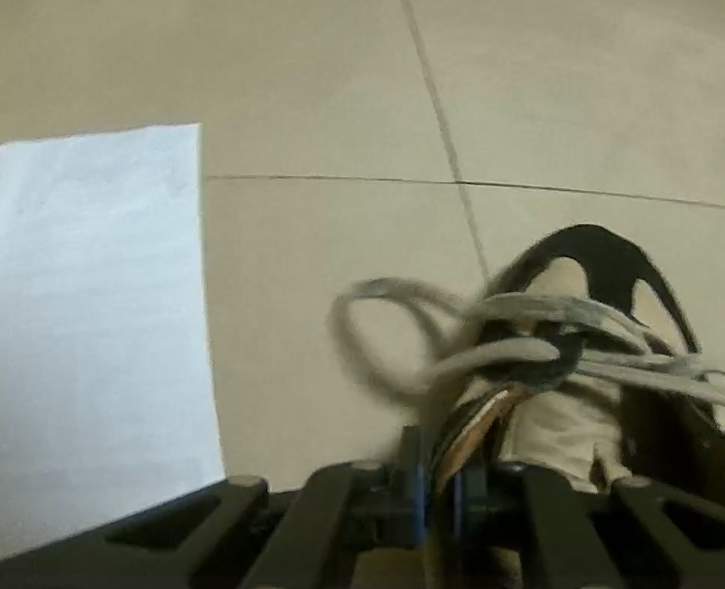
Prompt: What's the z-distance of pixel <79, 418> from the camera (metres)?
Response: roughly 0.203 m

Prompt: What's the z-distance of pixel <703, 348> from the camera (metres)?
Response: roughly 0.268 m

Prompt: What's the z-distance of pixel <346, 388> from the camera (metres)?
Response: roughly 0.230 m

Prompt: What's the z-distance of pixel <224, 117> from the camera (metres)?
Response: roughly 0.313 m

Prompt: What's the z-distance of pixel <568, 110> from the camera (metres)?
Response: roughly 0.371 m

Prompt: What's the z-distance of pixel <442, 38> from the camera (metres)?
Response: roughly 0.401 m

